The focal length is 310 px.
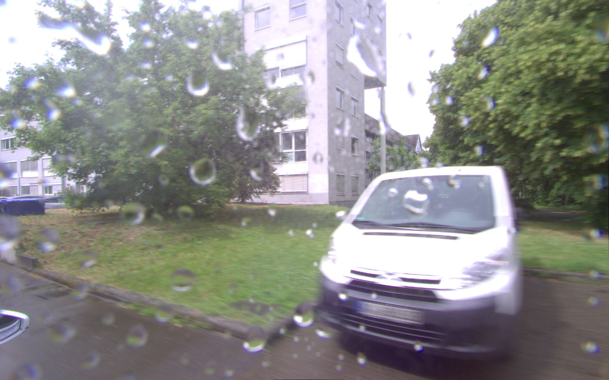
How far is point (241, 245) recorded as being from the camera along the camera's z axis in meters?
7.53

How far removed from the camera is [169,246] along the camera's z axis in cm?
746

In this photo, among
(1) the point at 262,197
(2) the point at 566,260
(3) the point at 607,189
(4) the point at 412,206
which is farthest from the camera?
(1) the point at 262,197

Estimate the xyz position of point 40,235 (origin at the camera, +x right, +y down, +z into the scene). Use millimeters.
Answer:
(-6527, 942, 7689)

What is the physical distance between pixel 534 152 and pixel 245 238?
36.9ft

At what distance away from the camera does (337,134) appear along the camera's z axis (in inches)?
894

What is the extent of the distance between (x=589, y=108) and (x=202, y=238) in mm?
11895

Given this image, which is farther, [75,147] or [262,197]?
[262,197]

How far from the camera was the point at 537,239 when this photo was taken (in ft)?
31.7

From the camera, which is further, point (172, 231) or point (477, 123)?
point (477, 123)

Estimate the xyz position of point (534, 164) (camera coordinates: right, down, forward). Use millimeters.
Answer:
(8767, -1136, 11877)

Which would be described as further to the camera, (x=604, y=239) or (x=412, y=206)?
(x=604, y=239)

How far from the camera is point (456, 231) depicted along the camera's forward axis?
10.1 ft

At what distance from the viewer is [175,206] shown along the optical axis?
10949mm

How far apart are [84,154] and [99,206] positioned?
113 inches

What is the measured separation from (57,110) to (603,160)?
16205 millimetres

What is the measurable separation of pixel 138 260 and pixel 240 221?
398 centimetres

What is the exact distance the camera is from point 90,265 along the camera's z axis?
642 centimetres

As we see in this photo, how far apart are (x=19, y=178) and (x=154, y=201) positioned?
4379 centimetres

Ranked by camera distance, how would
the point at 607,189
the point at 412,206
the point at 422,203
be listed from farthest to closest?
1. the point at 607,189
2. the point at 422,203
3. the point at 412,206

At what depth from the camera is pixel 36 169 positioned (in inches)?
1540

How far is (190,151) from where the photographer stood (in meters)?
9.36

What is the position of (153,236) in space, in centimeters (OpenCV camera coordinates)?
(-385, 101, 793)
